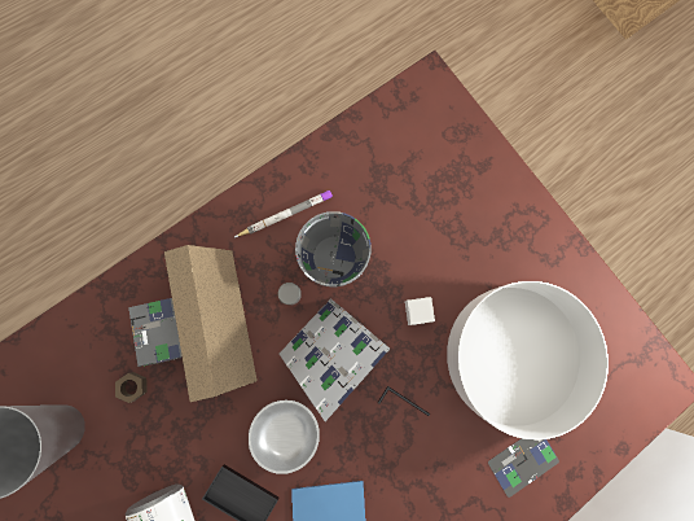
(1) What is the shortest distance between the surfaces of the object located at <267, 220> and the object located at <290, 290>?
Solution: Approx. 8.4 centimetres.
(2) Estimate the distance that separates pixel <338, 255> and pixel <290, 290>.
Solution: Approx. 8.2 centimetres.
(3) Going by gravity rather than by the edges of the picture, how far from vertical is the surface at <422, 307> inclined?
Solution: Approx. 90 deg.
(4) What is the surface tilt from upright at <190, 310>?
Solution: Approx. 71 deg.
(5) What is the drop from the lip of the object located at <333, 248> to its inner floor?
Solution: Approx. 8.3 centimetres.
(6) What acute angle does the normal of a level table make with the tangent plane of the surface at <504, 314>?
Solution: Approx. 90 deg.
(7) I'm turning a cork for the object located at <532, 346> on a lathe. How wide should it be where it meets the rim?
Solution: Approx. 19.1 centimetres.
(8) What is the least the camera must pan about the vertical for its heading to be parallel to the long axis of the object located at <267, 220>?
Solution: Approx. 61 deg.
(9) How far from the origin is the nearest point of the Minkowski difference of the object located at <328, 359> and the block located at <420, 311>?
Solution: Approx. 4.7 centimetres.
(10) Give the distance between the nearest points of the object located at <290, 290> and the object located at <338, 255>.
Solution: Approx. 2.5 centimetres.
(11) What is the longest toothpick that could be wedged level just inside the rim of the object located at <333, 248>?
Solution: Approx. 8.9 centimetres.
